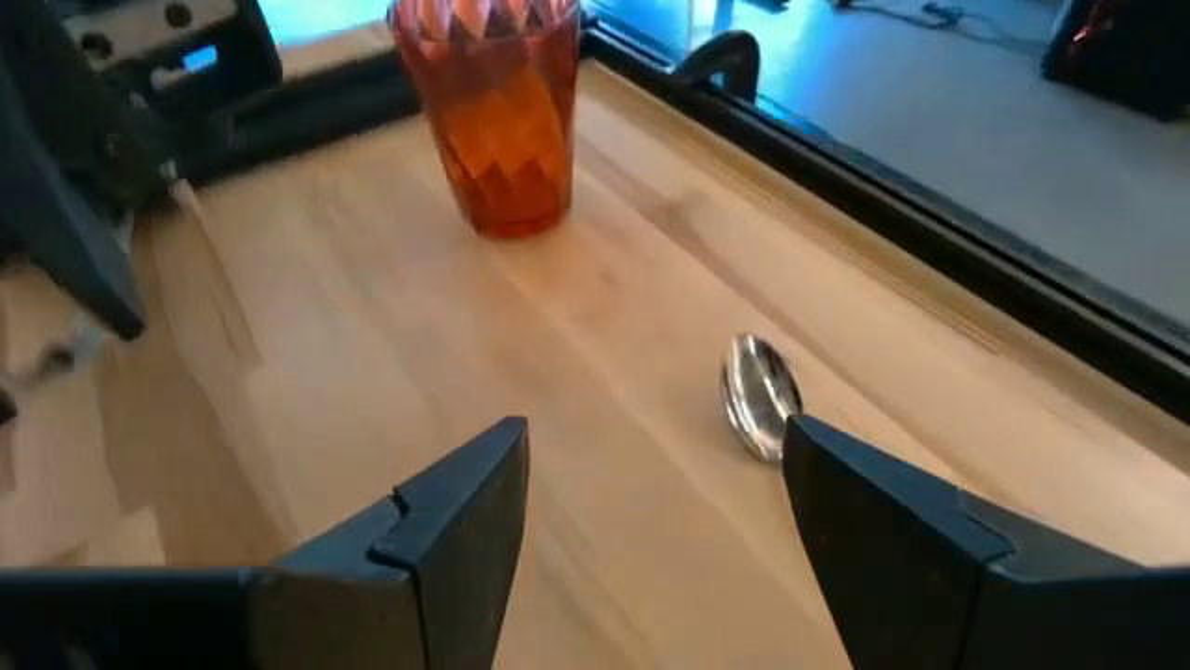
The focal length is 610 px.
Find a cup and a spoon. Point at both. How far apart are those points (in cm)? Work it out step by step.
Cup: at (489, 49), depth ≈ 26.5 cm
Spoon: at (763, 397), depth ≈ 25.1 cm
Difference across the image ≈ 19.1 cm
Depth difference = 26.5 − 25.1 = 1.4 cm
Total distance = √(difference across the image² + depth difference²) = √(19.1² + 1.4²) = 19.2 cm
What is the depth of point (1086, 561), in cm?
5.9
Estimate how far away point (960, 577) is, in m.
0.061
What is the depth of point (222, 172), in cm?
38.5
